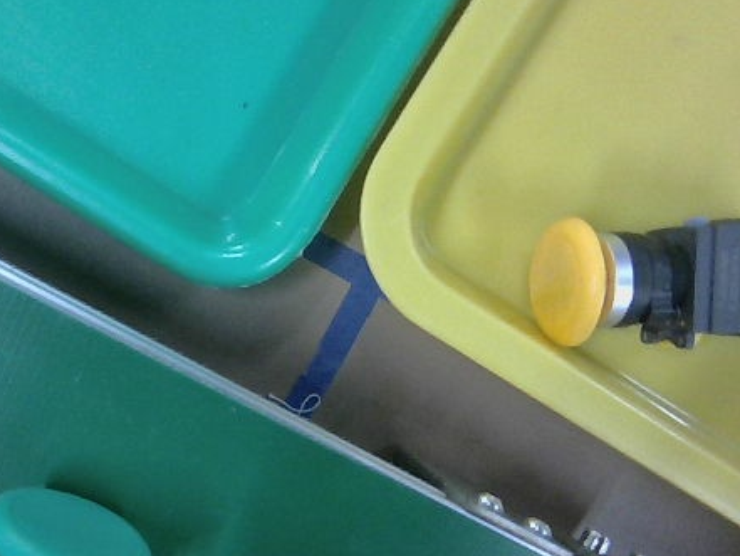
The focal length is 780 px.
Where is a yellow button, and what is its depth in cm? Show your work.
Location: (569, 279)
Edge pixels: (568, 219), (568, 345)
Size in the image = 345 - 219 = 126 px
True size ≈ 3.7 cm
Distance = focal length · true size / size in the image = 780 · 3.7 / 126 = 22.9 cm
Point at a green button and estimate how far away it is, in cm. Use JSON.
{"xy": [66, 545], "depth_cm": 16.8}
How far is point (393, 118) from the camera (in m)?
0.23
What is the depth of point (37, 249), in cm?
24.6
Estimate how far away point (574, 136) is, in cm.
24.9
